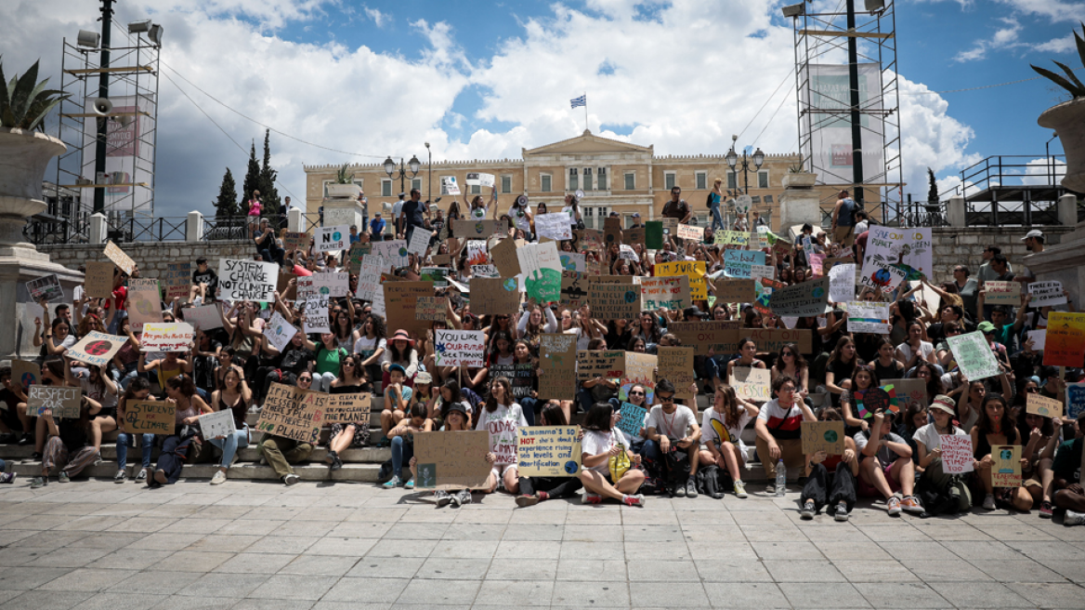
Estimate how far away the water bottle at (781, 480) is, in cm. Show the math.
Edges: (781, 458), (780, 496)
True size: about 37.8 cm
Apparent size = sqrt((781 - 780)^2 + (496 - 458)^2) = 38 px
Focal length: about 680 px
Depth = focal length * true size / apparent size = 680 * 37.8 / 38 = 676.4 cm
